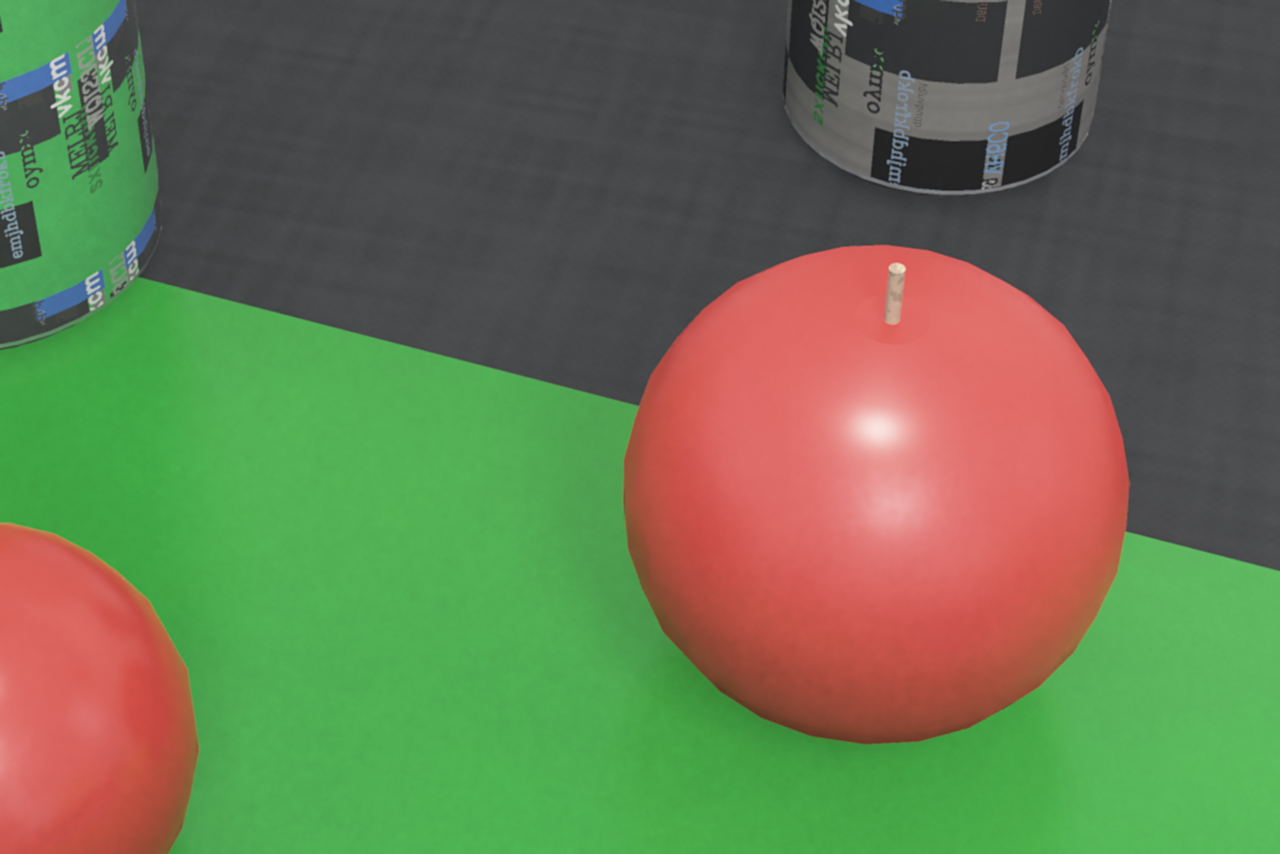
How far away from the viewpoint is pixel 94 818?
39.2 centimetres

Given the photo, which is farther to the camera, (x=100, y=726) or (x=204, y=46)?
(x=204, y=46)

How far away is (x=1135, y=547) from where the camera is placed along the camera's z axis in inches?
19.47

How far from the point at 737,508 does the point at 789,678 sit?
2.9 cm

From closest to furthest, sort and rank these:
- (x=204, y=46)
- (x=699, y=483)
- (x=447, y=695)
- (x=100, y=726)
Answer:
(x=100, y=726), (x=699, y=483), (x=447, y=695), (x=204, y=46)

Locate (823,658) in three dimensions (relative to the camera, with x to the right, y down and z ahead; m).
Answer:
(0.028, 0.035, 0.419)

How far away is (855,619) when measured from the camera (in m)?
0.414

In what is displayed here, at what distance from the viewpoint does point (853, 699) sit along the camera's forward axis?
1.390 feet

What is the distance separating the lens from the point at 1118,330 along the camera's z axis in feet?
1.768

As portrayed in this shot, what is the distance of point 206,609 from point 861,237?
16.0 cm

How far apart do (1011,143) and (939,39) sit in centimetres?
3.2

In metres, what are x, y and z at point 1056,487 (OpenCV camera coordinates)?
(0.063, 0.009, 0.418)

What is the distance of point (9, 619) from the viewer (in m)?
0.394

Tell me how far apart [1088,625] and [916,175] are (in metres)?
0.149

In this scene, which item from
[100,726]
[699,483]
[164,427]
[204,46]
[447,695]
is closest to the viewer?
[100,726]

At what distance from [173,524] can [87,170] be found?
0.069m

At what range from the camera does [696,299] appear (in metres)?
0.544

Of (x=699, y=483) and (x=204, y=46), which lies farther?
(x=204, y=46)

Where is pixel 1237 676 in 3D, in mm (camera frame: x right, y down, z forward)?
(103, 43, 473)

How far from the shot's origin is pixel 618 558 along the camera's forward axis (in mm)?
491

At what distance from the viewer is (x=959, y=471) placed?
0.411m

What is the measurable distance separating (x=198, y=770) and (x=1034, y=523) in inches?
5.68

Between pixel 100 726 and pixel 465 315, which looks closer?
pixel 100 726
